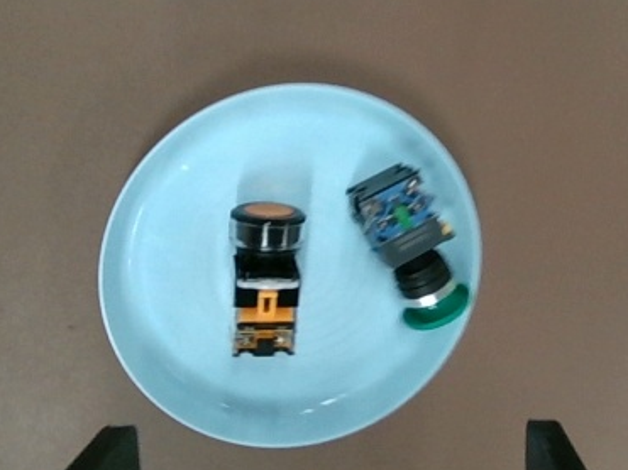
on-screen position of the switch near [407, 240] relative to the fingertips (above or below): Above
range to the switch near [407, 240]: 31.6 cm
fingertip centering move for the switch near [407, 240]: Right 2.4 cm and up 2.3 cm
